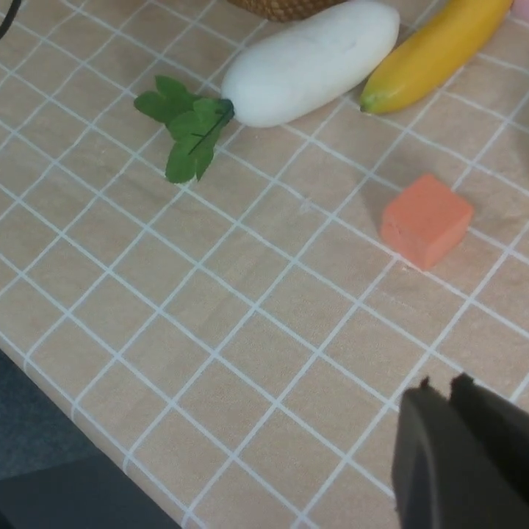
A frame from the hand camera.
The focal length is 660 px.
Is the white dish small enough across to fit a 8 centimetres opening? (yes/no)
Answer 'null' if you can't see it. null
